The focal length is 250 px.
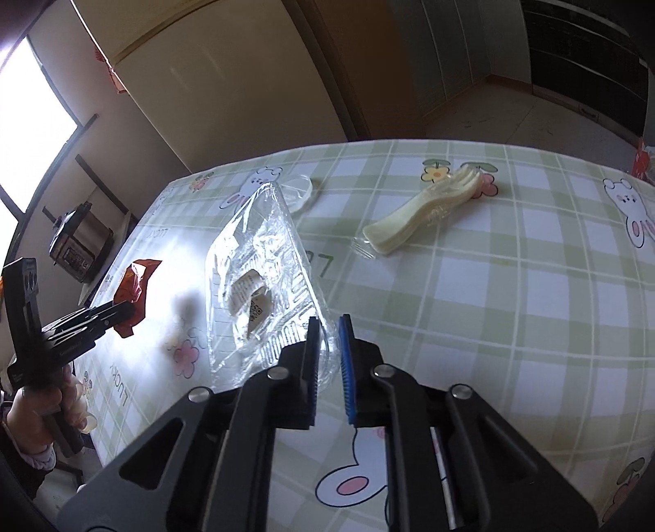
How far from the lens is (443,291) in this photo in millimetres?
153

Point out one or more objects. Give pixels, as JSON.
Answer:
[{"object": "clear plastic box", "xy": [262, 278]}]

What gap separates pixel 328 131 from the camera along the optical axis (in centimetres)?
73.3

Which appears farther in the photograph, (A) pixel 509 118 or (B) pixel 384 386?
(A) pixel 509 118

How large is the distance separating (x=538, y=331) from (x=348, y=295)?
0.14m

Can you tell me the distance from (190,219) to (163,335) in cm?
20.1

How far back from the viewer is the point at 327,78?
624 mm

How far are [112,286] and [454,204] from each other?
0.60m

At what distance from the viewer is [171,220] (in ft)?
1.31

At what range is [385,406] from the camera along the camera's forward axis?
0.07 metres

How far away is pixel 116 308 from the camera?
19.0 centimetres

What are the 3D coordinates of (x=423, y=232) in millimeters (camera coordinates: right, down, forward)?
(74, -23, 184)

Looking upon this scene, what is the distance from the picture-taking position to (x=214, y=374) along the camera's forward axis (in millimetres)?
181

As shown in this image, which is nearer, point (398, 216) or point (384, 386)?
point (384, 386)

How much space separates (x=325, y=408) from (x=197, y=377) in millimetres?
123

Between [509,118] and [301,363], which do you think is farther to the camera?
[509,118]

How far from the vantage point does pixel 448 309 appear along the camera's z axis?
0.14m

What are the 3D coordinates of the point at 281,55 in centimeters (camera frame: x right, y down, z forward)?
(-12.7, -56.5, 50.5)
